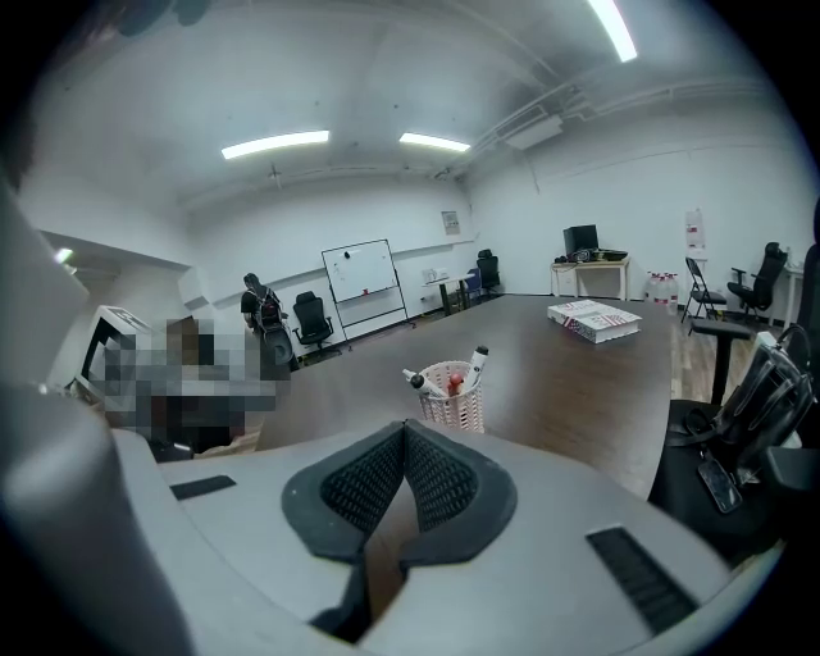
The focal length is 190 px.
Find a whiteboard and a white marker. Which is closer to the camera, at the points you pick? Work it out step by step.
Whiteboard: pixel (360, 269), depth: about 333.3 cm
White marker: pixel (479, 356), depth: about 21.5 cm
Depths: 21.5 < 333.3
Closer to the camera: white marker
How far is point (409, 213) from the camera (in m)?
3.710
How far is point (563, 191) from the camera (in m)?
2.368
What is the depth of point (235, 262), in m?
2.518
